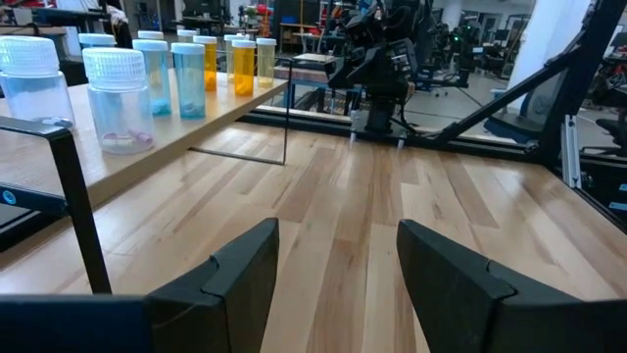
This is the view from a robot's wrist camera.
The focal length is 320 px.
real distance the point at (x=283, y=335) to the point at (x=17, y=190): 202 millimetres
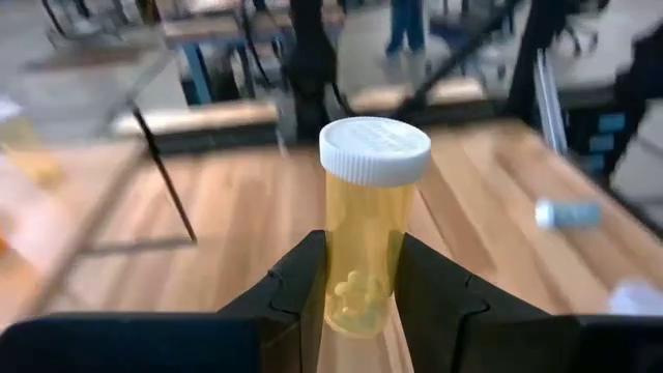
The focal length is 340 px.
real distance the point at (x=510, y=262) to the point at (x=199, y=121): 572 millimetres
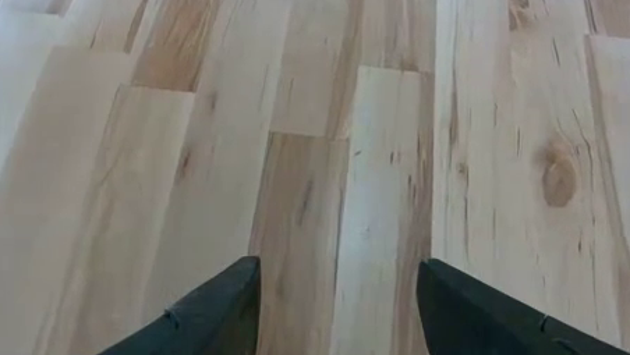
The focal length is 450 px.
real distance the point at (x=46, y=70) to the point at (x=512, y=80): 265 millimetres
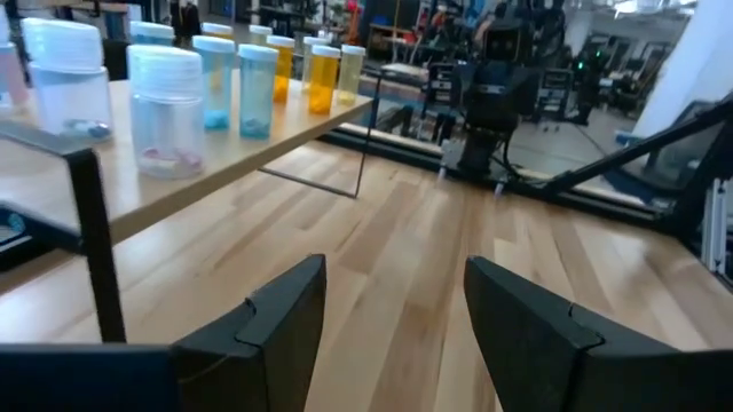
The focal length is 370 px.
real distance the point at (x=649, y=24) to the point at (x=345, y=82): 3965 millimetres
